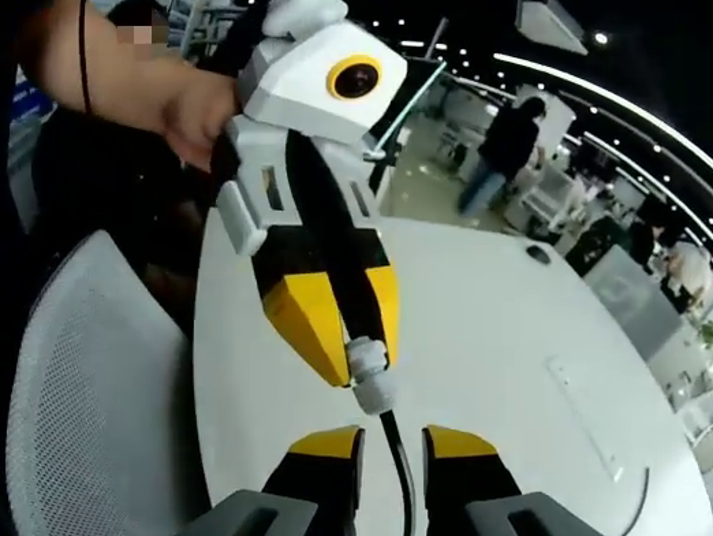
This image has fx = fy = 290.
less depth (the spot at pixel (377, 461) vs the spot at pixel (496, 309)) - the spot at pixel (377, 461)
estimated depth of the spot at pixel (428, 81) - 46.4 cm
further back: the spot at pixel (388, 397) or the spot at pixel (235, 96) - the spot at pixel (235, 96)
the spot at pixel (451, 182) observed depth - 377.1 cm
true distance the spot at pixel (496, 309) to the spot at pixel (564, 282) - 47.1 cm
the spot at pixel (564, 282) depth estimate - 77.5 cm
